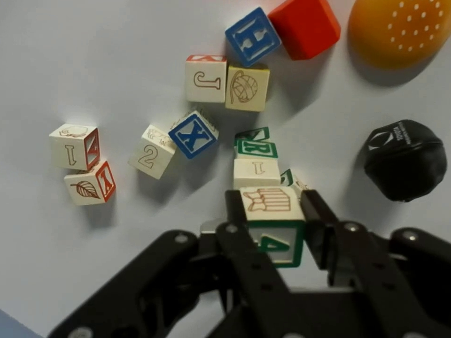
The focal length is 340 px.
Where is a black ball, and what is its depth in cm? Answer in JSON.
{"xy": [408, 164], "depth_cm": 25.2}
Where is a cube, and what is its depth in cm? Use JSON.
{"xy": [267, 202], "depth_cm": 16.6}
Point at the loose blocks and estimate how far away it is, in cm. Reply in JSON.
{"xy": [206, 81], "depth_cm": 25.1}
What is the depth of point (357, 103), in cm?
28.0
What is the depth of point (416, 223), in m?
0.33
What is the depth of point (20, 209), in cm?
36.1
